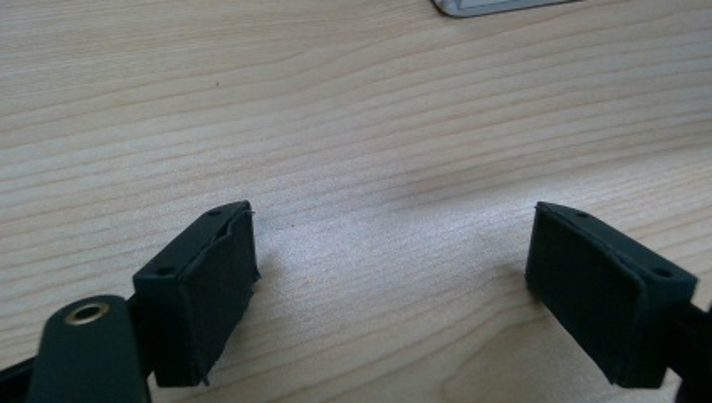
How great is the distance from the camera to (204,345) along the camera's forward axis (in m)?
0.067

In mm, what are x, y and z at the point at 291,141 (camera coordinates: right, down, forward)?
(-22, -21, 126)

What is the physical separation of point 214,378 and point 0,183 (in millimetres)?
98

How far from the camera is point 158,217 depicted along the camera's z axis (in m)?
0.112

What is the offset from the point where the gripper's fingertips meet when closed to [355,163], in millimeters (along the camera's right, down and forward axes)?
(-10, -20, 8)

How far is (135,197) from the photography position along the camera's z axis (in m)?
0.115

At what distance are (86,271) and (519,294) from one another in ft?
0.404

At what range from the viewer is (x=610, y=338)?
0.217ft

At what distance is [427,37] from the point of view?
0.153 meters

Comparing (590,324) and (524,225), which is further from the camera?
(524,225)

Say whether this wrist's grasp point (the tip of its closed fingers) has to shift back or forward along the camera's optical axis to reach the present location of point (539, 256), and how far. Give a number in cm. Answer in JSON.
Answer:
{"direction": "back", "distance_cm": 2.8}

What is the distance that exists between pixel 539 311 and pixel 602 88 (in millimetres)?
95

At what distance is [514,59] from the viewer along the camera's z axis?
14.7cm

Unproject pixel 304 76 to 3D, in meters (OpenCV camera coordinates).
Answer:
(-0.020, -0.049, 0.142)

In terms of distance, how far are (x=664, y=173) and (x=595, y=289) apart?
8.2 centimetres

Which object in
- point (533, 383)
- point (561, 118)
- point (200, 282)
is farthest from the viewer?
point (561, 118)

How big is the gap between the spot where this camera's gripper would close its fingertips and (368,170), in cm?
2.0

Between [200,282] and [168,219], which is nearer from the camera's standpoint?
[200,282]

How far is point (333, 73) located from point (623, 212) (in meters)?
0.111

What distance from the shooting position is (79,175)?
0.391ft

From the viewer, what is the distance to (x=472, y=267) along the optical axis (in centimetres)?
10.5

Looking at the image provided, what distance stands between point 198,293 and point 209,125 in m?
0.082

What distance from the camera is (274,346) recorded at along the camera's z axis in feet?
0.310

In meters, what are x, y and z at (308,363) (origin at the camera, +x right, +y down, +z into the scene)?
(-0.012, 0.041, 0.092)

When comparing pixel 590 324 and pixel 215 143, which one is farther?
pixel 215 143

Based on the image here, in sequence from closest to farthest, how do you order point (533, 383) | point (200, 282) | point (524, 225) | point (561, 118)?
point (200, 282)
point (533, 383)
point (524, 225)
point (561, 118)

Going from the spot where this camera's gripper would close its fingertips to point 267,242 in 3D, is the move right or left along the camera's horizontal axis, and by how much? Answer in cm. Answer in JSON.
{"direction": "left", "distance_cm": 3.6}
